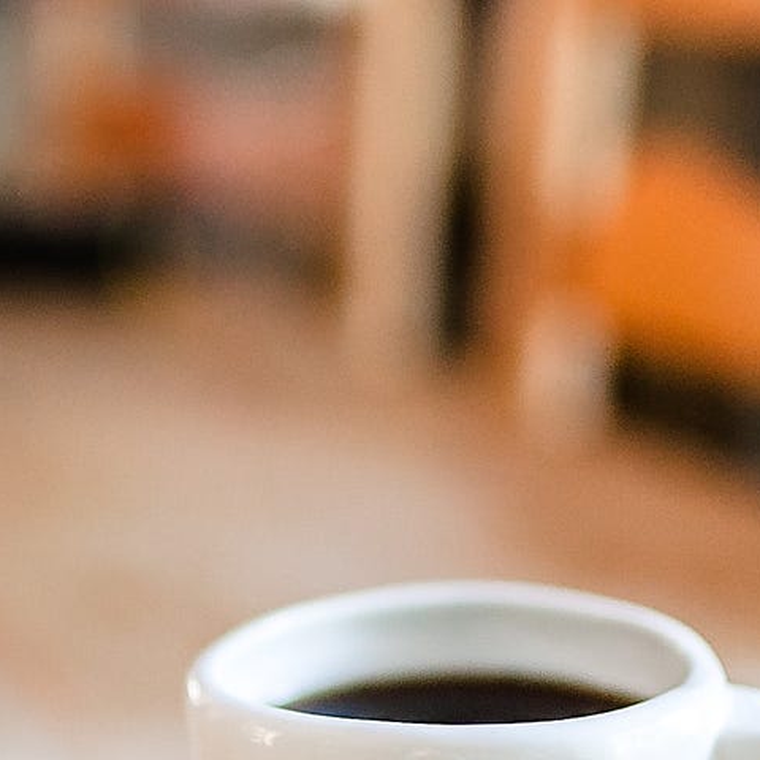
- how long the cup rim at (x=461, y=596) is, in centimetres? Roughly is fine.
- It's about 8 cm long.
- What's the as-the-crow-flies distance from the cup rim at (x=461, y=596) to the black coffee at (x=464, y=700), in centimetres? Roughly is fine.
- That's roughly 2 cm.
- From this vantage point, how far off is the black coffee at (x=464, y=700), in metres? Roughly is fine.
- Its depth is about 0.42 m.
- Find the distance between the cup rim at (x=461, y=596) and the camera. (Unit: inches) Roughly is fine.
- It's 17 in away.
